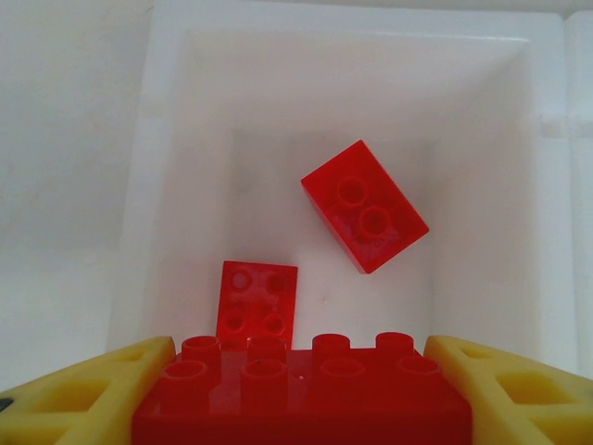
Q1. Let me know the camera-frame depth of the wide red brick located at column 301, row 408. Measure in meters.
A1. 0.060

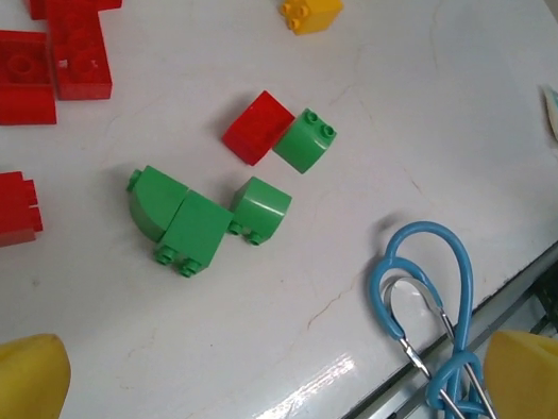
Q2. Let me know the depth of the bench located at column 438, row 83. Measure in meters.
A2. 0.445

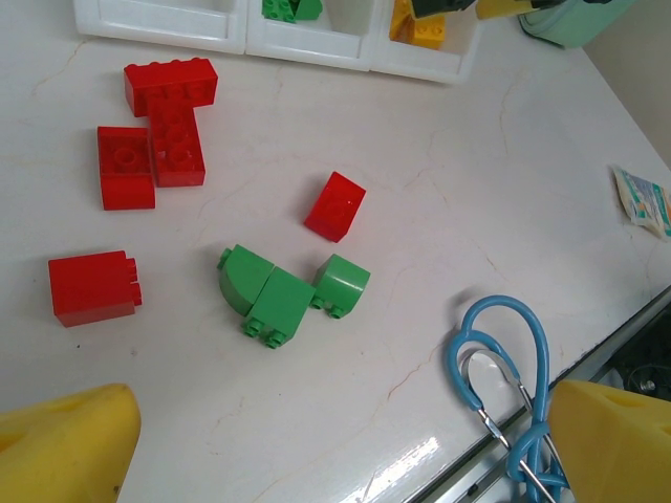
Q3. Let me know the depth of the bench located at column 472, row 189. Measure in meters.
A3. 0.422

